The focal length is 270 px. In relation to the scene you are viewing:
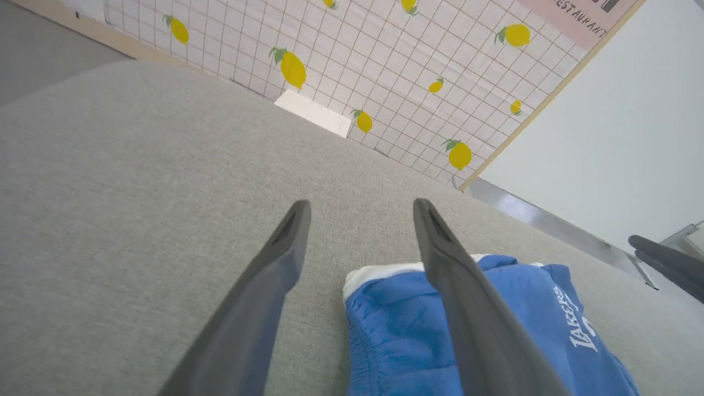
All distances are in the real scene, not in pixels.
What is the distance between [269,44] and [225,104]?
0.537 m

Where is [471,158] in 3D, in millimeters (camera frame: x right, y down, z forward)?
(397, -93, 866)

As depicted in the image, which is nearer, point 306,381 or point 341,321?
point 306,381

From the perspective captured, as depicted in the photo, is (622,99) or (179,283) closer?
(179,283)

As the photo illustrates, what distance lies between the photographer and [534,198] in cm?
114.7

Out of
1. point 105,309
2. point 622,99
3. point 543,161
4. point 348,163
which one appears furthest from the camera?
point 543,161

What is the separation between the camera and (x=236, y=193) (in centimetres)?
21.1

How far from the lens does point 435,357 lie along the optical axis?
0.455 feet

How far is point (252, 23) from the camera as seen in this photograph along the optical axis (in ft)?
2.314

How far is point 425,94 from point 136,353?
0.793 metres

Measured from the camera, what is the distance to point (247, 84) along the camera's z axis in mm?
815

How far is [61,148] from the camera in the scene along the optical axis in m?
0.185

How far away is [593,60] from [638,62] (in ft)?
0.474

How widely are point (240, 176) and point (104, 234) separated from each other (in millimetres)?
97

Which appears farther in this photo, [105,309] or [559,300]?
[559,300]

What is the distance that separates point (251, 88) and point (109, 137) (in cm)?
67.9

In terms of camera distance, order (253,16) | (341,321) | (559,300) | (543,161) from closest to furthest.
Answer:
1. (341,321)
2. (559,300)
3. (253,16)
4. (543,161)

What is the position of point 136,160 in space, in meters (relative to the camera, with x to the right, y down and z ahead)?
(-0.161, -0.019, 0.199)

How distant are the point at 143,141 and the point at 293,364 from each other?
20.5 centimetres

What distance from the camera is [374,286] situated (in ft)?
0.541

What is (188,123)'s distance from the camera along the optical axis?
0.249 meters

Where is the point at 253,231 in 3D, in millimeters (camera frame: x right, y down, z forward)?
(-70, 33, 195)

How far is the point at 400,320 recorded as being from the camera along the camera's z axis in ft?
0.503
